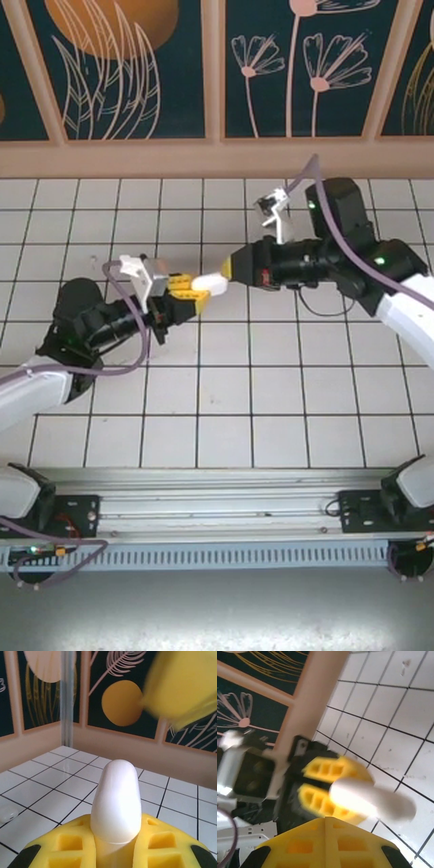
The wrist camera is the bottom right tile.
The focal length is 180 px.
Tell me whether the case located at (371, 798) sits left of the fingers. no
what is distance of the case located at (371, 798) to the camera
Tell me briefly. 115 millimetres from the camera.
